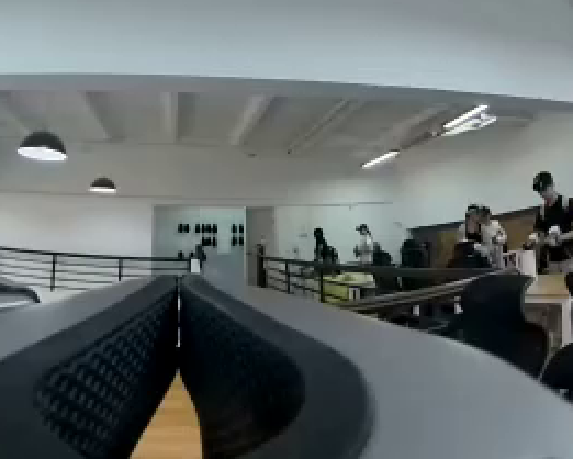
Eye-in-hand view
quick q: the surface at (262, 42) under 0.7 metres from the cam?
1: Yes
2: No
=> 2
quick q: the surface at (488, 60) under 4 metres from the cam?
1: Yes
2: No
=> 1
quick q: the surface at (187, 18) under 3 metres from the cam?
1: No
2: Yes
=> 2
